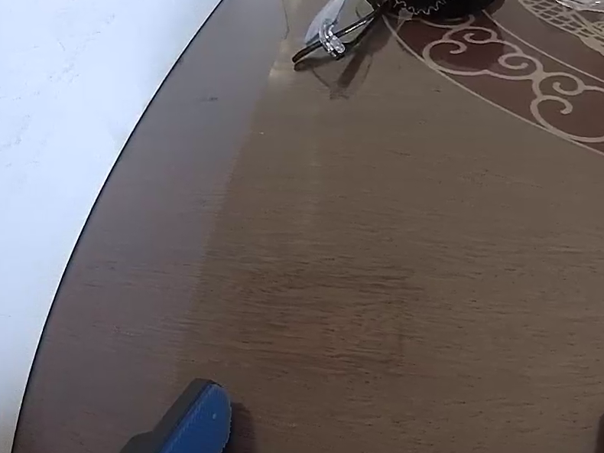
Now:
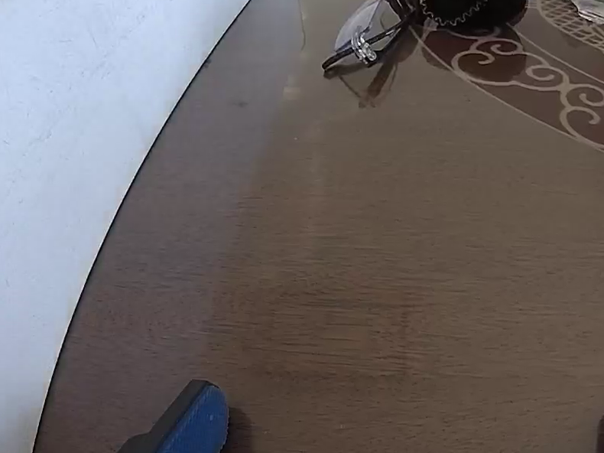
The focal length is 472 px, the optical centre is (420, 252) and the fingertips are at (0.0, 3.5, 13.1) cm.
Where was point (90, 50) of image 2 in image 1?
[57, 54]
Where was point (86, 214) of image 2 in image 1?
[56, 219]
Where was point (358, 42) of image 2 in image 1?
[326, 35]
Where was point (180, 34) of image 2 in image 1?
[151, 32]
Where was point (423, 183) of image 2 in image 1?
[386, 177]
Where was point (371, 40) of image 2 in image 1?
[339, 33]
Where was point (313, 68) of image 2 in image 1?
[286, 61]
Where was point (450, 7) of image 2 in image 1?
out of view
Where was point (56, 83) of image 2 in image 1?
[23, 89]
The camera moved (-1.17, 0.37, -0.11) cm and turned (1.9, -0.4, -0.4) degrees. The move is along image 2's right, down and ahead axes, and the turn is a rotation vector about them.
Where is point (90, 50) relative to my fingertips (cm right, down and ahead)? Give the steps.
In image 1: (57, 54)
Lens distortion: too large to triangulate
Depth by eye ≈ 12.5 cm
Right of the camera ≈ -11.6 cm
Down from the camera ≈ -7.1 cm
Offset = (right, down, depth) - fingertips = (-11.6, -7.1, 12.5) - (0.0, 3.5, 13.1) = (-11.6, -10.6, -0.6) cm
Between the fingers? no
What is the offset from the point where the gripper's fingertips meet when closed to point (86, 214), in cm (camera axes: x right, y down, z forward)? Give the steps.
In image 1: (56, 219)
Lens distortion: too large to triangulate
Depth by eye ≈ 13.6 cm
Right of the camera ≈ -11.8 cm
Down from the camera ≈ -1.3 cm
Offset = (right, down, depth) - fingertips = (-11.8, -1.3, 13.6) - (0.0, 3.5, 13.1) = (-11.8, -4.8, 0.5) cm
Between the fingers? no
